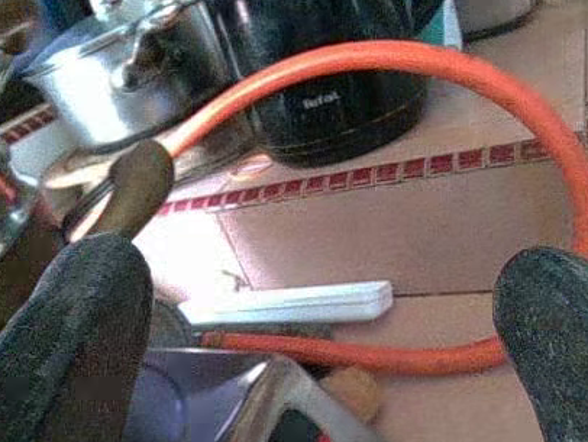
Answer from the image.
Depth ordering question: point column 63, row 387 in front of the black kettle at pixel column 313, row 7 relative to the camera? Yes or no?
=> yes
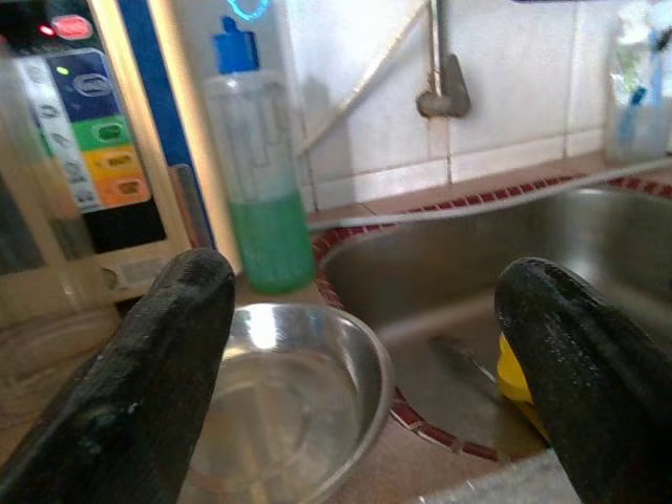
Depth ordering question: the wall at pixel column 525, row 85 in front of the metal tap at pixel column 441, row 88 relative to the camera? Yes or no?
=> no
